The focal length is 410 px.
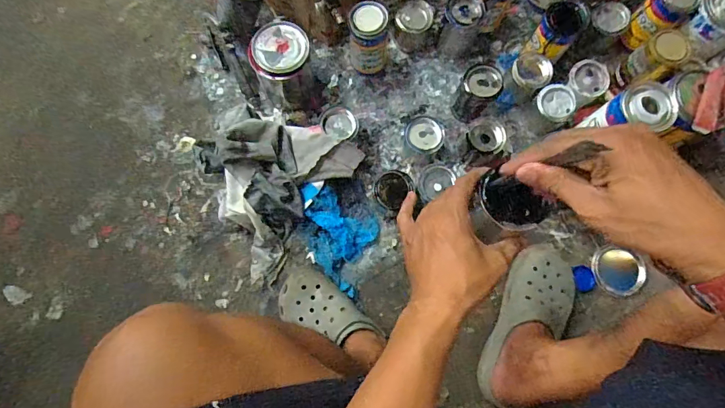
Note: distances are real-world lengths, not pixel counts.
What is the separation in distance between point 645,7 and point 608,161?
671 mm

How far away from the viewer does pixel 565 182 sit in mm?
319

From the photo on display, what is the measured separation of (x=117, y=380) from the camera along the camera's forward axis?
27.1 cm

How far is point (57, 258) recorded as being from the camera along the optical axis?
0.754m

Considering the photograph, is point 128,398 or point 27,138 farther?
point 27,138

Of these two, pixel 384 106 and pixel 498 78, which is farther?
pixel 384 106

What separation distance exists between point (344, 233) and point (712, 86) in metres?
0.658

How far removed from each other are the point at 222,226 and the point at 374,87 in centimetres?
40.4

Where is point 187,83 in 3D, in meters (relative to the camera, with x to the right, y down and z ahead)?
(-0.356, -0.246, 0.829)

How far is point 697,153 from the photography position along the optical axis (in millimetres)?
848

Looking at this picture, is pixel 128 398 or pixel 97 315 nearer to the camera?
pixel 128 398

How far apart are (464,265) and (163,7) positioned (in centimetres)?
82.8

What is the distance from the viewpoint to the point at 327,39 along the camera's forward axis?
0.821m

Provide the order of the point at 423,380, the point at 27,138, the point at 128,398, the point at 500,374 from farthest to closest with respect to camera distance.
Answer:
the point at 27,138 > the point at 500,374 > the point at 423,380 > the point at 128,398

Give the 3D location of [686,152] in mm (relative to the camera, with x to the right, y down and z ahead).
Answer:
(690, -109, 869)

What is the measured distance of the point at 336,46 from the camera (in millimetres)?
831

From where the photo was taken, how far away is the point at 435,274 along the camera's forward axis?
378 millimetres

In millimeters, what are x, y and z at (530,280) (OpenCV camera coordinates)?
(291, 133, 703)

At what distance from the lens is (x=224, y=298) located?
736 mm

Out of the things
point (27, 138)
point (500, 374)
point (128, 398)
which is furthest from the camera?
point (27, 138)

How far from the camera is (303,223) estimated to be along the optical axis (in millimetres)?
759

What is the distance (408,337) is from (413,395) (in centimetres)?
4.7

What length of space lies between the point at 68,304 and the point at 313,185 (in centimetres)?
49.0
